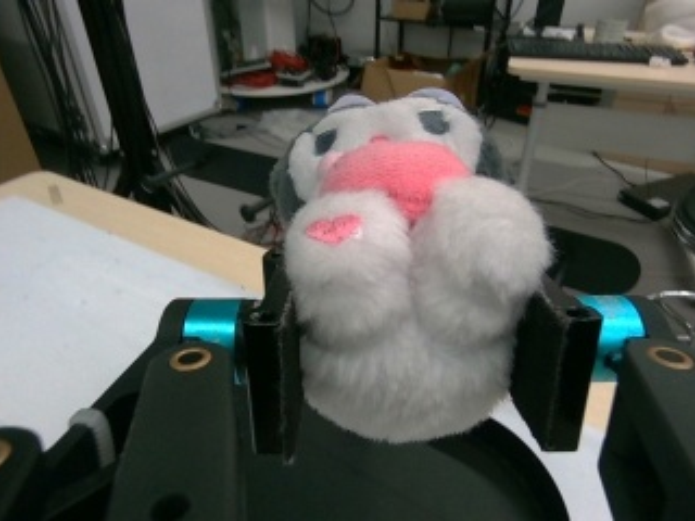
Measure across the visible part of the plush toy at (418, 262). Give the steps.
Physical size ≈ 4.3 cm
Edge pixels: (291, 283), (549, 242)
Size in the image = √((549 - 291)² + (283 - 242)²) = 261 px
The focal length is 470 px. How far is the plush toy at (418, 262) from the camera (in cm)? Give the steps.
Depth = focal length × physical size / size in the image = 470 × 4.3 / 261 = 7.7 cm
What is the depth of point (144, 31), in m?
2.129
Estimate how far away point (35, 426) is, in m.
0.335
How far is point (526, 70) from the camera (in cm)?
115.9
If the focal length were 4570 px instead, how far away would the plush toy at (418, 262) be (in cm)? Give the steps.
Depth = focal length × physical size / size in the image = 4570 × 4.3 / 261 = 75.3 cm
